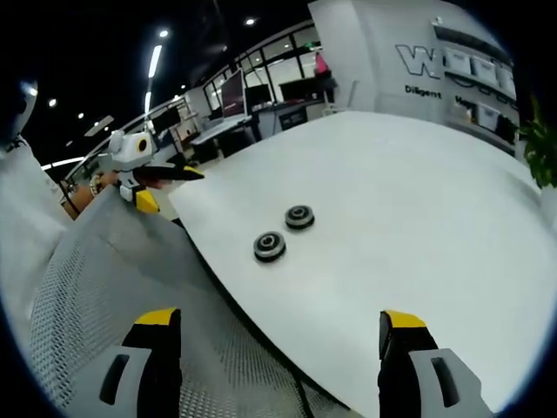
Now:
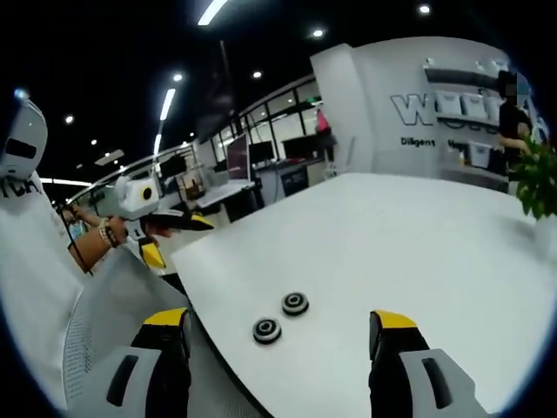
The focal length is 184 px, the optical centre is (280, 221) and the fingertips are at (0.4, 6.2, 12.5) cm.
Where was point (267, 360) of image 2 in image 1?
[270, 280]
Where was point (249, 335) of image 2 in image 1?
[249, 253]
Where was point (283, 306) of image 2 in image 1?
[286, 219]
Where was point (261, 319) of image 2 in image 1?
[263, 233]
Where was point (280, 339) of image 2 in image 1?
[284, 255]
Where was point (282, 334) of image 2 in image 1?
[286, 250]
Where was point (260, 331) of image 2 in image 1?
[262, 246]
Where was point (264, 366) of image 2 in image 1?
[266, 288]
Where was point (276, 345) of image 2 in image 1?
[279, 262]
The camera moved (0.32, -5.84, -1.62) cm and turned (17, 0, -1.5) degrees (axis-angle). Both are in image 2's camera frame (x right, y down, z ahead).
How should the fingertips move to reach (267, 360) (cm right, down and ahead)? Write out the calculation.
In image 1: (270, 280)
Lens distortion: too large to triangulate
Depth ≈ 20.1 cm
Right of the camera ≈ -1.8 cm
Down from the camera ≈ 19.1 cm
From the fingertips = (right, down, depth) − fingertips = (-1.8, 19.1, 20.1) − (0.4, 6.2, 12.5) = (-2.2, 12.9, 7.6) cm
If I closed now, would that point be between the fingertips? no
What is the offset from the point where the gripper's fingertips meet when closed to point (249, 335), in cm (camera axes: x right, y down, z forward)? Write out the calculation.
In image 1: (249, 253)
Lens distortion: too large to triangulate
Depth ≈ 24.6 cm
Right of the camera ≈ -4.9 cm
Down from the camera ≈ 17.9 cm
From the fingertips = (right, down, depth) − fingertips = (-4.9, 17.9, 24.6) − (0.4, 6.2, 12.5) = (-5.3, 11.7, 12.1) cm
If I closed now, would that point be between the fingertips? no
